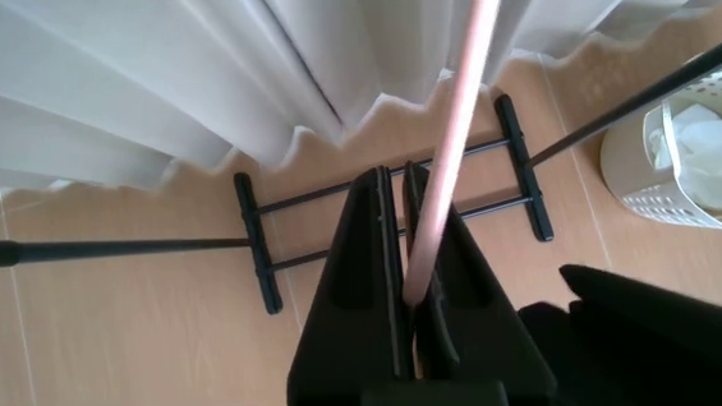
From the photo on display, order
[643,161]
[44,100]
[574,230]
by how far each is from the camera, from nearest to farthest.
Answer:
[44,100]
[643,161]
[574,230]

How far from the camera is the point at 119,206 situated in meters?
1.242

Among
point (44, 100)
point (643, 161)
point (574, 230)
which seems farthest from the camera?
point (574, 230)

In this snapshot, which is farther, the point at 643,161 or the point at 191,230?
the point at 191,230

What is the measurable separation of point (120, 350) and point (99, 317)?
11.9 cm

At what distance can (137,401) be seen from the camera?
117.6cm

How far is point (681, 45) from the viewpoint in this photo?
1096 mm

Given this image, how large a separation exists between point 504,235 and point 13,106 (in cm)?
106.6

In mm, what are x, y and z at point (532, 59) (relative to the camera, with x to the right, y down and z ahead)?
(470, -396, 1135)

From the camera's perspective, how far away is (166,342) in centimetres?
118.3

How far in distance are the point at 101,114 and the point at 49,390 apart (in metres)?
0.974

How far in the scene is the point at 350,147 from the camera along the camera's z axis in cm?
117.4

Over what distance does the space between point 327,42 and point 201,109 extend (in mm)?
257

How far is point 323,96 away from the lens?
0.846 m

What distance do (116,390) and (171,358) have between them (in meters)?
0.188

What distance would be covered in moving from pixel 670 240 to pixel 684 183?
17.1cm

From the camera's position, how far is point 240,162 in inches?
47.18

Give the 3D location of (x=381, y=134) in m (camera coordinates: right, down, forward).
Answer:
(0.056, -0.192, 1.168)

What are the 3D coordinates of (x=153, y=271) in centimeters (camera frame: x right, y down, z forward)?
(-60.2, 19.8, 120.9)

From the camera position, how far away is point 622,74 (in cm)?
110.8

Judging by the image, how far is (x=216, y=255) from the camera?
3.908ft

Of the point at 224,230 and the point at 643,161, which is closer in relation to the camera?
the point at 643,161

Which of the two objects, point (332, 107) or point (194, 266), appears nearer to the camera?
point (332, 107)
